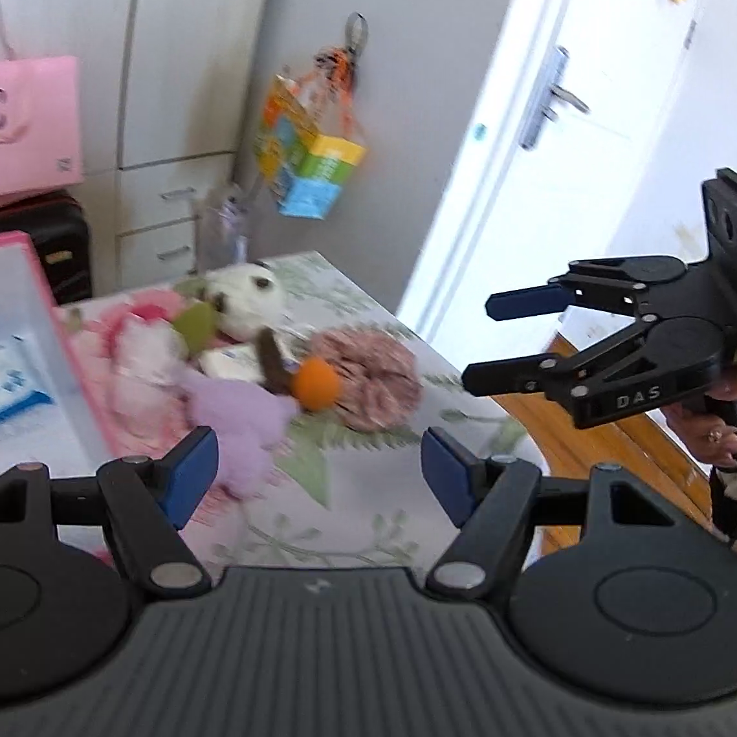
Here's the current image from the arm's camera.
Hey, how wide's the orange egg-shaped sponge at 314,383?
43 mm

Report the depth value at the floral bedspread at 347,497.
362 mm

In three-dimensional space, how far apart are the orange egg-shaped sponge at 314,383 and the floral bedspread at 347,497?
100 mm

